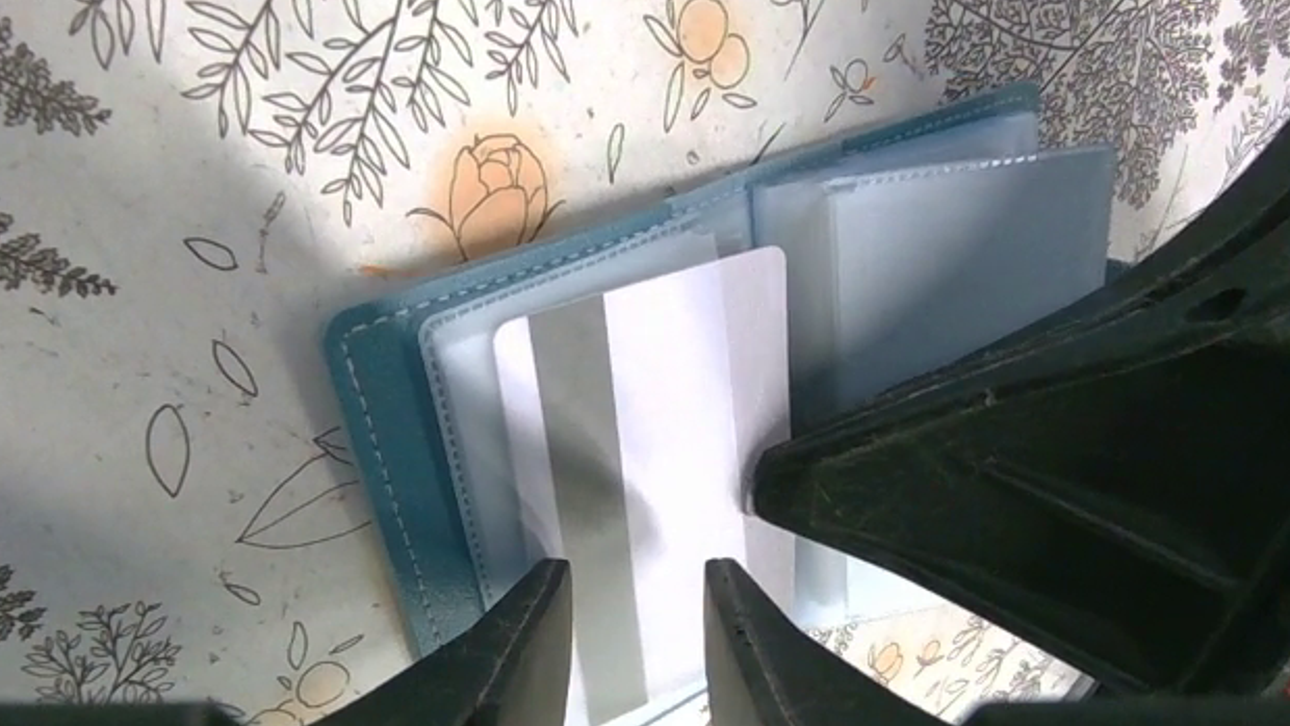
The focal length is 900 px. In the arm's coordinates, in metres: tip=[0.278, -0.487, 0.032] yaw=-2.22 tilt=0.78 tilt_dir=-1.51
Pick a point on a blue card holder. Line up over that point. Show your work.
Blue card holder: at (379, 375)
Going straight down, the gripper lands at: (603, 541)
Error right in the image ≈ -0.034 m
Error up in the image ≈ 0.037 m
Image right, in the arm's axes = (cos(yaw), sin(yaw)) = (cos(-2.22), sin(-2.22)) = (-0.605, -0.797)
Image up, in the arm's axes = (-sin(yaw), cos(yaw)) = (0.797, -0.605)
Move = error right × image right + error up × image up = -0.034 × (-0.605, -0.797) + 0.037 × (0.797, -0.605) = (0.050, 0.005) m
Target = tip + move = (0.278, -0.487) + (0.050, 0.005) = (0.328, -0.482) m
Length of the move = √(0.050² + 0.005²) = 0.050 m
Already lined up (within 0.02 m)? 0.050 ≥ 0.02, so no
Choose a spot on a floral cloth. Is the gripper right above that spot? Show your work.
Floral cloth: at (136, 146)
Going straight down, the gripper lands at: (603, 541)
Error right in the image ≈ -0.059 m
Error up in the image ≈ 0.068 m
Image right, in the arm's axes = (cos(yaw), sin(yaw)) = (cos(-2.22), sin(-2.22)) = (-0.605, -0.797)
Image up, in the arm's axes = (-sin(yaw), cos(yaw)) = (0.797, -0.605)
Move = error right × image right + error up × image up = -0.059 × (-0.605, -0.797) + 0.068 × (0.797, -0.605) = (0.090, 0.006) m
Target = tip + move = (0.278, -0.487) + (0.090, 0.006) = (0.368, -0.481) m
Length of the move = √(0.090² + 0.006²) = 0.090 m
Lined up (within 0.02 m)? 0.090 ≥ 0.02, so no
